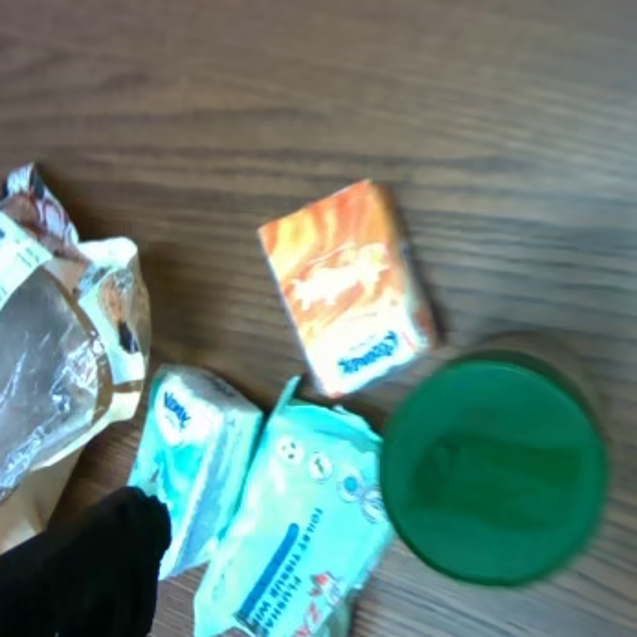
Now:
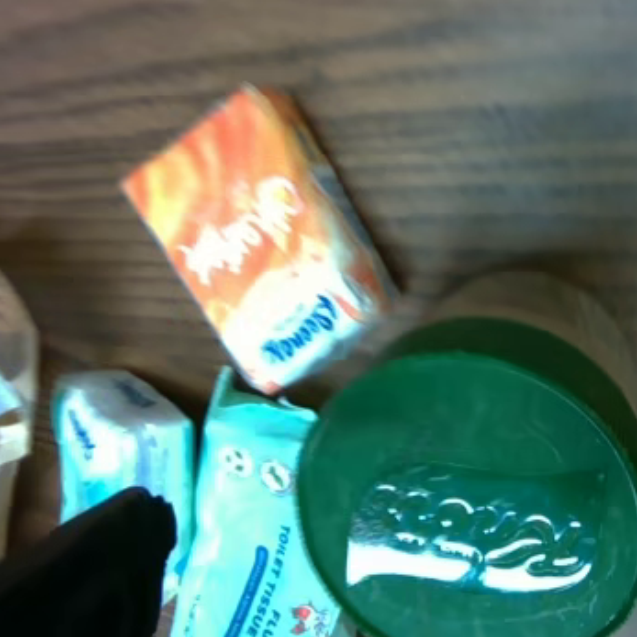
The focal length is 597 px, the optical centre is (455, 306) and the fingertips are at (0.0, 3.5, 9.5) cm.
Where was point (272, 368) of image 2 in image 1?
[340, 378]
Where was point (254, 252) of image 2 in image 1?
[348, 292]
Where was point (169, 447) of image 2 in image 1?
[244, 429]
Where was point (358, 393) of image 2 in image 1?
[422, 390]
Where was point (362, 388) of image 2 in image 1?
[425, 386]
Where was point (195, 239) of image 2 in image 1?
[306, 276]
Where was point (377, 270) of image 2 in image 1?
[431, 320]
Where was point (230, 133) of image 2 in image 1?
[348, 208]
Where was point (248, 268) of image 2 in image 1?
[340, 303]
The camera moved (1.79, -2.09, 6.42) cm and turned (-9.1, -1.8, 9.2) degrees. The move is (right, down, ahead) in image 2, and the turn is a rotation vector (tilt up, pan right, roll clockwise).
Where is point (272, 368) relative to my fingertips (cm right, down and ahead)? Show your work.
Same point in image 1: (340, 378)
Lens distortion: small
Corrected for the turn = (340, 378) rotated by (9.1, 1.8, -9.2) degrees = (365, 299)
Shift in x = 365 - 272 = 93 px
Pixels from centre = 365 - 455 = -90 px
Depth = (focal length · move right - pixels from centre · move ahead) / shift = (597 · 1.79 - (-90) · 6.42) / 93 = (1068.63 - (-577.8)) / 93 = 1646.43 / 93 = 17.7 cm
Right of the camera = (x - centre x) · depth / focal length = (272 - 455) · 17.7 / 597 = -5.4 cm
Down from the camera = (y - centre y) · depth / focal length = (368 - 306) · 17.7 / 597 = 1.8 cm
From the fingertips = (right, down, depth) - fingertips = (-5.4, 1.8, 17.7) - (0.0, 3.5, 9.5) = (-5.4, -1.7, 8.2) cm
Between the fingers? no
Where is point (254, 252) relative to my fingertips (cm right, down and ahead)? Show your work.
Same point in image 1: (348, 292)
Lens distortion: small
Corrected for the turn = (348, 292) rotated by (9.1, 1.8, -9.2) degrees = (357, 213)
Shift in x = 357 - 254 = 103 px
Pixels from centre = 357 - 455 = -98 px
Depth = (focal length · move right - pixels from centre · move ahead) / shift = (597 · 1.79 - (-98) · 6.42) / 103 = (1068.63 - (-629.16)) / 103 = 1697.79 / 103 = 16.5 cm
Right of the camera = (x - centre x) · depth / focal length = (254 - 455) · 16.5 / 597 = -5.6 cm
Down from the camera = (y - centre y) · depth / focal length = (252 - 306) · 16.5 / 597 = -1.5 cm
From the fingertips = (right, down, depth) - fingertips = (-5.6, -1.5, 16.5) - (0.0, 3.5, 9.5) = (-5.6, -5.0, 7.0) cm
Between the fingers? no
